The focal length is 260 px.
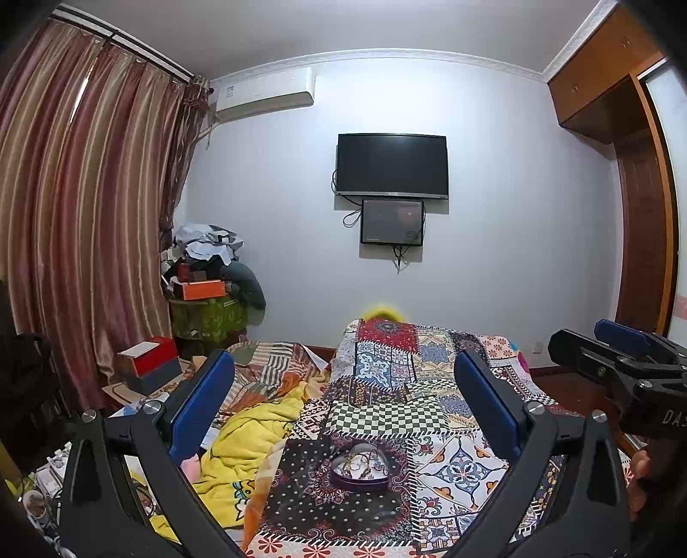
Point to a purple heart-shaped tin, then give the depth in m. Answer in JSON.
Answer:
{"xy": [360, 470], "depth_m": 0.355}

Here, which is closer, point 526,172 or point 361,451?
point 361,451

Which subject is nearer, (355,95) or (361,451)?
(361,451)

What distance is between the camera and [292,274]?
184.4 centimetres

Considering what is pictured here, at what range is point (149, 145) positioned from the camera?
4.463 ft

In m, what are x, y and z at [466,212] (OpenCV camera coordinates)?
(0.814, -0.427, 1.587)

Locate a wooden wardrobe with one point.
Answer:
(635,192)

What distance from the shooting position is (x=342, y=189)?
1657 mm

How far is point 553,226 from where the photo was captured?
4.814 ft

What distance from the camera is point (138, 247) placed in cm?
136.5

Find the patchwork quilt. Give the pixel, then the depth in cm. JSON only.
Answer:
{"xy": [451, 463], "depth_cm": 37.3}

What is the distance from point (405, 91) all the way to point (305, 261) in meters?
1.460

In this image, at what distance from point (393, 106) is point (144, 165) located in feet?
5.985

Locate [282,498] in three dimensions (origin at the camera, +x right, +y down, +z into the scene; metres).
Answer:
(-0.106, 0.379, 0.323)

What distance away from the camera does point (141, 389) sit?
80.5 cm

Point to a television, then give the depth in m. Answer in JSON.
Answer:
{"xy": [392, 165], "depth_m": 1.578}

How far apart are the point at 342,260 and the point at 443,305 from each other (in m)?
0.751

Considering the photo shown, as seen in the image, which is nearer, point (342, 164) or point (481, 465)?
point (481, 465)

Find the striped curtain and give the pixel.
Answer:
[86, 192]

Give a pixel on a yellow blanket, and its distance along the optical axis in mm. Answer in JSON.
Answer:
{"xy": [245, 451], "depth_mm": 453}

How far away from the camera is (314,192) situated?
1749 mm

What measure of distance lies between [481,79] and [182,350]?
3048 millimetres

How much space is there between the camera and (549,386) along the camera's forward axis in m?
1.457
